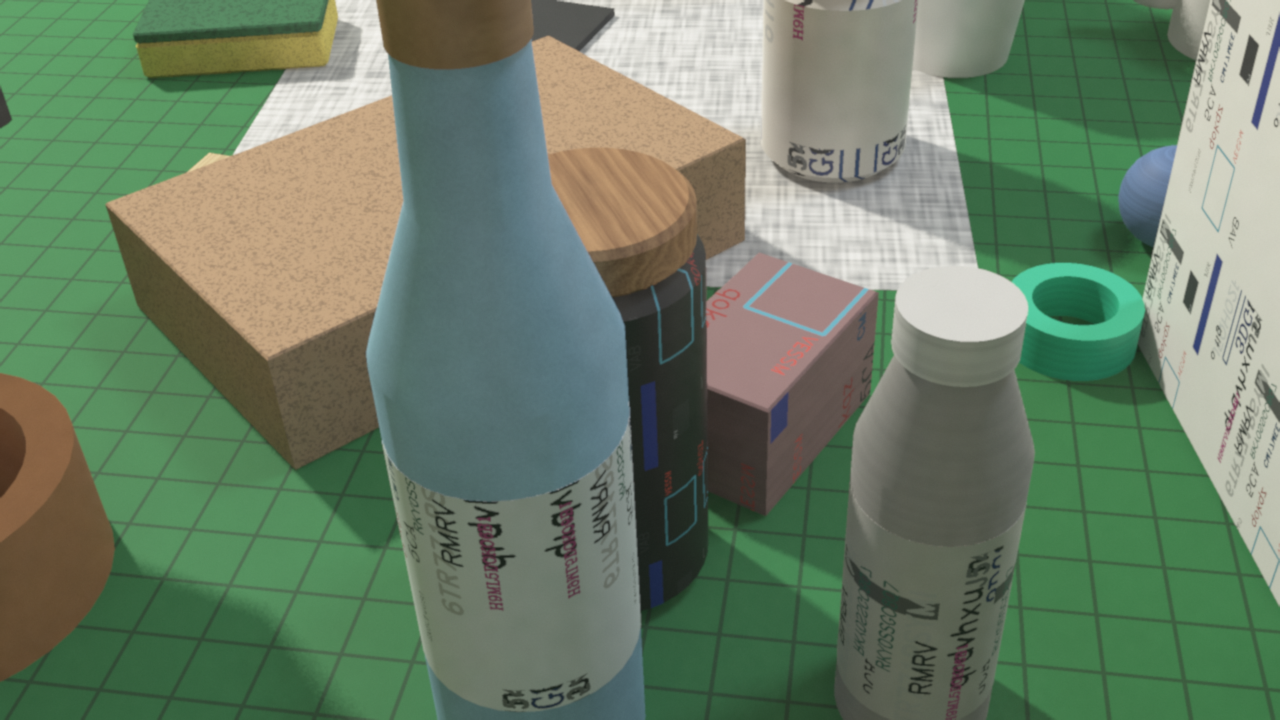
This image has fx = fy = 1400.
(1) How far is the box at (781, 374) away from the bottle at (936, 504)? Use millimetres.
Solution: Just about 128 millimetres.
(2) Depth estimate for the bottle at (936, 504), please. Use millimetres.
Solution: It's roughly 334 millimetres from the lens.
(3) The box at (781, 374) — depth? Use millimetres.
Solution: I'd say 457 millimetres.
